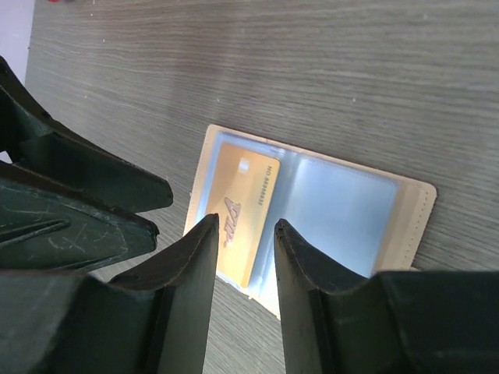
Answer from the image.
(1) Need the left-right offset of the limp tan folding card holder @ (364, 214) wrt the fingertips.
Solution: right 2.4 inches
(2) How far ahead of the fingertips, along the gripper's axis, is the yellow card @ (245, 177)?
Solution: 2.1 inches
(3) The limp tan folding card holder @ (364, 214) — depth?
Solution: 6.2 inches
